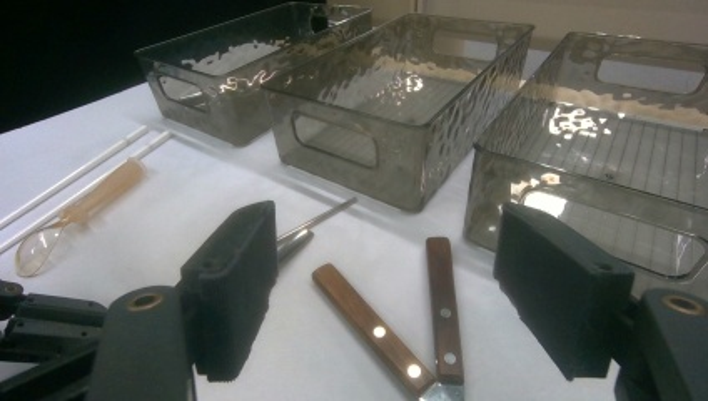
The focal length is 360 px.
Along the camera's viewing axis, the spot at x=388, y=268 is 24.5 centimetres out.
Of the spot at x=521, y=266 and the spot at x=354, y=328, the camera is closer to the spot at x=521, y=266.
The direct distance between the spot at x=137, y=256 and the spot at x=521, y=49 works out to 40.4 centimetres.
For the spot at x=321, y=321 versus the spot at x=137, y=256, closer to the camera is the spot at x=321, y=321.
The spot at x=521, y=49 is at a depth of 37.6 centimetres.
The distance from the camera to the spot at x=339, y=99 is 39.9 centimetres.
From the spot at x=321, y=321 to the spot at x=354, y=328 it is 2.2 centimetres.
